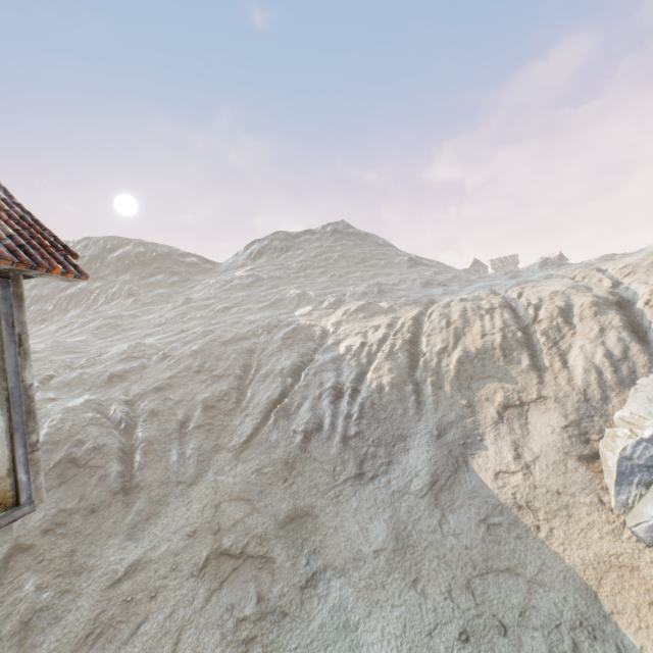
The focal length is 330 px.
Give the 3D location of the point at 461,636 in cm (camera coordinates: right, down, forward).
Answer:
(453, 1038, 1095)

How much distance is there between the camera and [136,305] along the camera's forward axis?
238 ft

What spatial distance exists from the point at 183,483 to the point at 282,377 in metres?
12.4

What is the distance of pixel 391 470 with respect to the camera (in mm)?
19250

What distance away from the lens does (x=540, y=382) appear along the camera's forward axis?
2209cm

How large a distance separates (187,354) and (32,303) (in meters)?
67.9

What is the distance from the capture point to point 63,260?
4.57m

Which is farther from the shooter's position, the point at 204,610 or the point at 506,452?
the point at 506,452

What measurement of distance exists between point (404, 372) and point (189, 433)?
58.1 feet

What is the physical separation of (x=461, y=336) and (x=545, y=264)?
39.8 metres

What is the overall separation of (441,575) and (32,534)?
20.4 meters

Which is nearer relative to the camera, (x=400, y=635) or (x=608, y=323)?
(x=400, y=635)

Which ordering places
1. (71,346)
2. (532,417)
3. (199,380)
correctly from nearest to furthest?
(532,417), (199,380), (71,346)

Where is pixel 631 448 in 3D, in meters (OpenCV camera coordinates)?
(14.08, 5.64, 15.09)

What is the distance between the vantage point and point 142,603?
13789 millimetres

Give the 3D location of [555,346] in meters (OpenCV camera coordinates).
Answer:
(17.19, 1.49, 24.50)

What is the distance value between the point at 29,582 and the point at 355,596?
14.8m

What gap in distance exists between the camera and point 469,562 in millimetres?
13273

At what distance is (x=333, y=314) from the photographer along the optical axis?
1900 inches

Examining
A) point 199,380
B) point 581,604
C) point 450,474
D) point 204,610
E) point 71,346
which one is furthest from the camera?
point 71,346

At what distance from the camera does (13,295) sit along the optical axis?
4.24m

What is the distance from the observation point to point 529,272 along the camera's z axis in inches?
2283

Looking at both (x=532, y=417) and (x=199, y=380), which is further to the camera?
(x=199, y=380)
